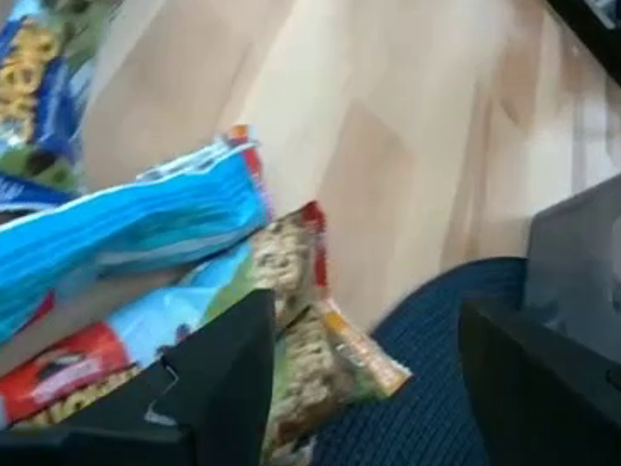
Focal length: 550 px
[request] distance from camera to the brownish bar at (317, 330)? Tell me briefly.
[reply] The camera is 0.182 m from the brownish bar at (317, 330).
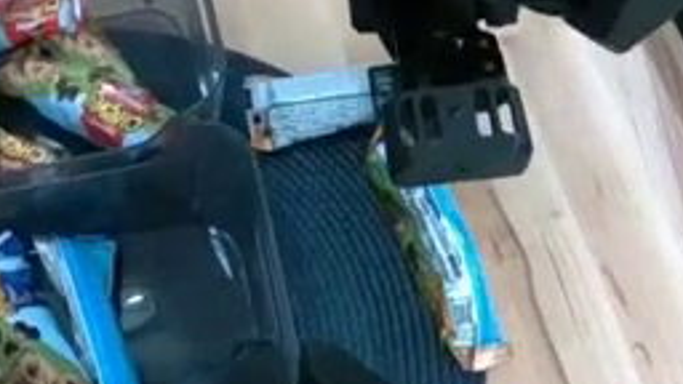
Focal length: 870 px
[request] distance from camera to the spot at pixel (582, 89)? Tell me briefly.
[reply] The camera is 0.487 m from the spot at pixel (582, 89).
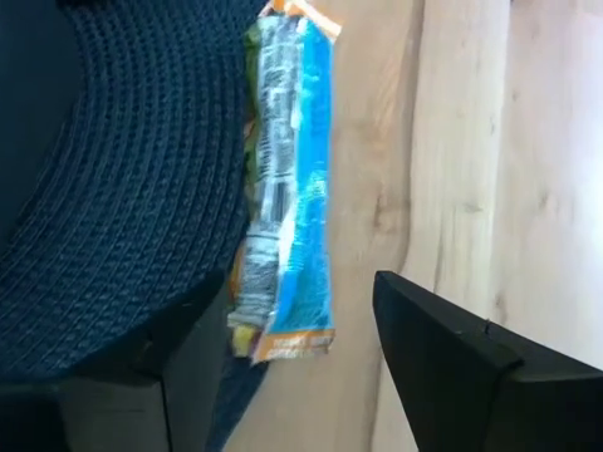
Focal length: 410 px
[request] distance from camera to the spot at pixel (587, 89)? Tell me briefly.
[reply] The camera is 0.183 m from the spot at pixel (587, 89).
